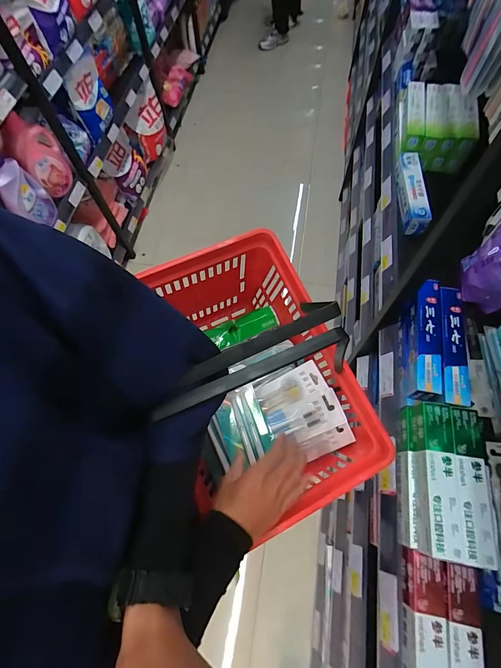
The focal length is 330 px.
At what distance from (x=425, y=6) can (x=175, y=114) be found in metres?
1.507

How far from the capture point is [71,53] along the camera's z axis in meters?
1.151

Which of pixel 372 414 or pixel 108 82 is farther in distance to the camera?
pixel 108 82

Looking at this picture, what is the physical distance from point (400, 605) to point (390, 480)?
7.19 inches

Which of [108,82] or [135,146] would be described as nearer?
[108,82]

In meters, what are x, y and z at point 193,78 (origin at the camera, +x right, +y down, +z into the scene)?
(-0.385, -1.727, 2.207)

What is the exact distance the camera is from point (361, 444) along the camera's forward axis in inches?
20.71

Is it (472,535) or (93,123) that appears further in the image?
(93,123)

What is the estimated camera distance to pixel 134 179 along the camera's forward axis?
1713 mm

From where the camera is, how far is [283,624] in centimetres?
121.7

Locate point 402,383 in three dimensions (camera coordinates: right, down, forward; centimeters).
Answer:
(29.8, 9.7, 64.0)

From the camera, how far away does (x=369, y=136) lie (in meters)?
1.297

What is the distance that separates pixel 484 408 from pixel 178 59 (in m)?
2.617

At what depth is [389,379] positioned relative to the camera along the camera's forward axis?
26.72 inches

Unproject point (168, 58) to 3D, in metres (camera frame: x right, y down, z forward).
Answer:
(-0.526, -1.780, 2.110)

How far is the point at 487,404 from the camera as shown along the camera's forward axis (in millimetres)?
645

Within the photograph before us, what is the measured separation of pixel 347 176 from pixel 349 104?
2.498 feet

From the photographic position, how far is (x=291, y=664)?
110.3 centimetres

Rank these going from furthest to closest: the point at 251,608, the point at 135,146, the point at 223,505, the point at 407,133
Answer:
the point at 135,146, the point at 251,608, the point at 407,133, the point at 223,505

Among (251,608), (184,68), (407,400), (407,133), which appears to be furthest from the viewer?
(184,68)

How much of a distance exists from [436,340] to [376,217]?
594mm

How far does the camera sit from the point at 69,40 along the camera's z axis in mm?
1129

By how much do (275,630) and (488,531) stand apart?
112.5 centimetres
